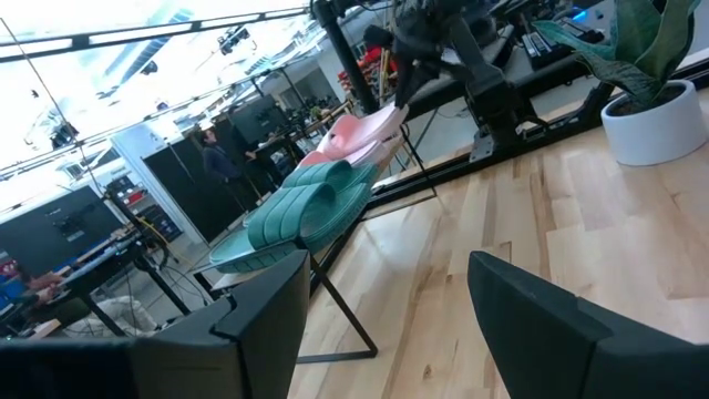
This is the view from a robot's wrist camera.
how far between the white pot at [659, 122] and the person at [217, 159]

453.1 cm

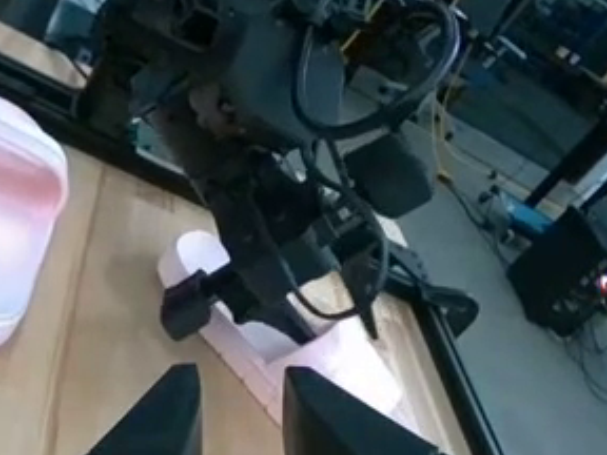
how far between the spot at [605, 323] and the spot at [247, 416]

360.8 cm

